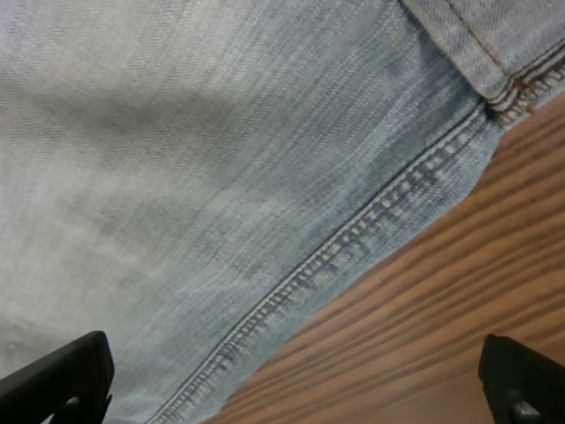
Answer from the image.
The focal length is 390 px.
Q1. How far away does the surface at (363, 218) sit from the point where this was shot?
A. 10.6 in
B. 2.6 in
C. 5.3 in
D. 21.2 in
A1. C.

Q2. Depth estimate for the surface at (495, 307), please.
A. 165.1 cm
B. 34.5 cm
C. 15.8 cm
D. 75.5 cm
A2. C.

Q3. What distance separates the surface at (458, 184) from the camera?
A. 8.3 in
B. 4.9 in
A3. B.

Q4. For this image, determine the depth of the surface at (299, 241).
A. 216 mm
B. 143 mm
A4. B.

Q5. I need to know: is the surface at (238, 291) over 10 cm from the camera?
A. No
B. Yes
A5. B.

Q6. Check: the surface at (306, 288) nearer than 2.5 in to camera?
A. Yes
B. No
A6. B.

